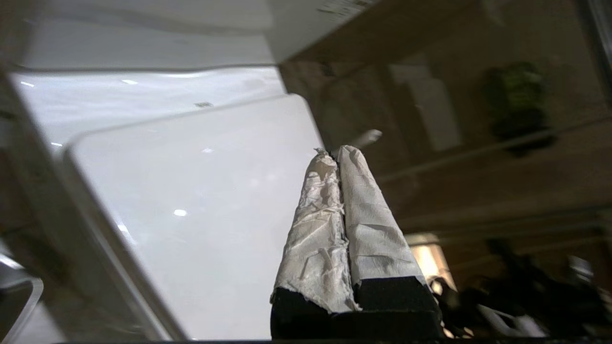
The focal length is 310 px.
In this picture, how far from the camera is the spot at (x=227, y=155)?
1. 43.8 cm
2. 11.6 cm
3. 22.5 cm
1
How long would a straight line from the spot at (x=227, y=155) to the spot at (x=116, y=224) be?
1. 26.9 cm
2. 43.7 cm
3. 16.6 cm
3
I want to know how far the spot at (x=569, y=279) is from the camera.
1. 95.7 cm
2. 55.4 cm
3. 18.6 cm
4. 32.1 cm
2
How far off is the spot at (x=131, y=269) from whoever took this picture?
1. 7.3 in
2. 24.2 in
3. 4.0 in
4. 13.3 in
4
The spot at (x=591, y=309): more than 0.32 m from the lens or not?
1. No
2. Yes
2
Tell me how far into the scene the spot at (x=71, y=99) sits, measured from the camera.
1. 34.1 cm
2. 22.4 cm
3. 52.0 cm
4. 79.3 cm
1
